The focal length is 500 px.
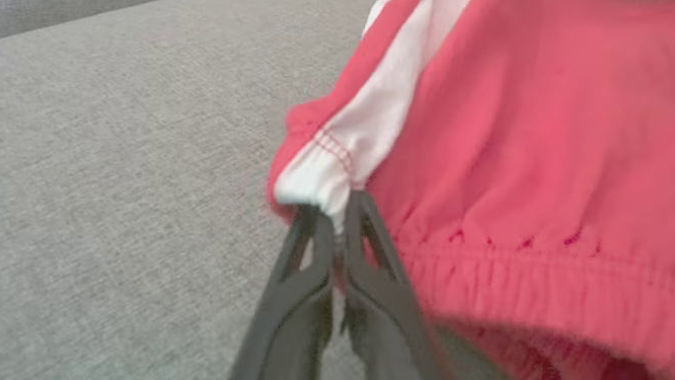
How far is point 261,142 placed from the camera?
18.6cm

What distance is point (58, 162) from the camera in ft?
0.559

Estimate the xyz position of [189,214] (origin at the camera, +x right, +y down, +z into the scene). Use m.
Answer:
(-0.047, 0.008, 0.159)

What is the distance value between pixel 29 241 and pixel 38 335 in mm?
33

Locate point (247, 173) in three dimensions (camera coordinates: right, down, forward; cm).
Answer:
(-3.1, -0.6, 17.4)

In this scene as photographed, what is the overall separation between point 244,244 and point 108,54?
0.131 m

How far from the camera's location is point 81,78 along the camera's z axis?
20.8 cm

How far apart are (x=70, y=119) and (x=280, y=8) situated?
133 mm

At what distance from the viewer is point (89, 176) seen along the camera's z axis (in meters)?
0.167

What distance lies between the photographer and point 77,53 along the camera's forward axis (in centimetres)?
22.3

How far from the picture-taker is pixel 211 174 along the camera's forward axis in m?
0.172

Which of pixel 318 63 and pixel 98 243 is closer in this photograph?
pixel 98 243

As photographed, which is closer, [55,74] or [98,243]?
[98,243]

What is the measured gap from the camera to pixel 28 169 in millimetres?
166

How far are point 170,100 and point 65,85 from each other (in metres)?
0.047

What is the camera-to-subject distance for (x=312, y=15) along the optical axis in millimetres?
267

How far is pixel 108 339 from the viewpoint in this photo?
0.418ft

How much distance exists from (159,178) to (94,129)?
1.57 inches

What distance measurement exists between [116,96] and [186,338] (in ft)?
0.382

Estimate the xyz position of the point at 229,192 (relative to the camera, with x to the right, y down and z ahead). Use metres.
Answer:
(-0.036, 0.001, 0.167)

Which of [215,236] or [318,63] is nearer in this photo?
[215,236]
